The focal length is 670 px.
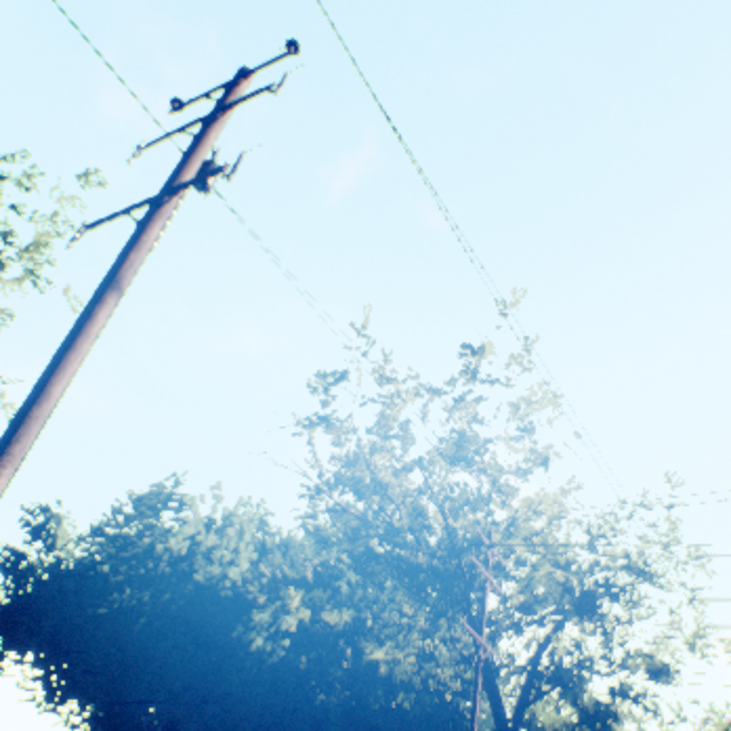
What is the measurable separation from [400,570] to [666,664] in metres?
14.1

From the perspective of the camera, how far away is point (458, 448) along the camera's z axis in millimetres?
28940

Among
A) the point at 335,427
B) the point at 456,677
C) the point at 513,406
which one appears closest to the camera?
the point at 513,406

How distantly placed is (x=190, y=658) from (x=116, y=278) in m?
59.6

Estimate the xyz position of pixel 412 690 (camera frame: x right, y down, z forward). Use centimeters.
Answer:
(410, 2739, 5325)

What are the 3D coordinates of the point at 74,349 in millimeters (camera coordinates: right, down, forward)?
(-2460, -62, 6300)

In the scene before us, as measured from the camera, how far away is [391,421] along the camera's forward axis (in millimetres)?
32491

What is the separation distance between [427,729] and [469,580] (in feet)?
122

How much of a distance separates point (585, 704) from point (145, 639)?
3695 centimetres

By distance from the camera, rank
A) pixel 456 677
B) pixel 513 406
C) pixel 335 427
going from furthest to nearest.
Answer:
pixel 456 677 > pixel 335 427 > pixel 513 406

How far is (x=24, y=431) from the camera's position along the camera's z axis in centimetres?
570

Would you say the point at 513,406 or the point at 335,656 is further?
the point at 335,656

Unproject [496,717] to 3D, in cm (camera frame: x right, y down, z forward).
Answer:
(593, 1591, 2795)

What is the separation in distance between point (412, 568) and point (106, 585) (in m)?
32.1

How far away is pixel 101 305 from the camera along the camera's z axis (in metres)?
6.67

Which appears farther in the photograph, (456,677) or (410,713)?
(456,677)

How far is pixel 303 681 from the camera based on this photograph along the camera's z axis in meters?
51.1

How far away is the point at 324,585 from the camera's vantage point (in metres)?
59.9

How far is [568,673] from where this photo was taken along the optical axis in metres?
27.6

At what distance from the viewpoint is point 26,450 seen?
5.67 meters

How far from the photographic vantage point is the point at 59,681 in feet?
181

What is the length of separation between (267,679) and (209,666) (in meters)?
14.3
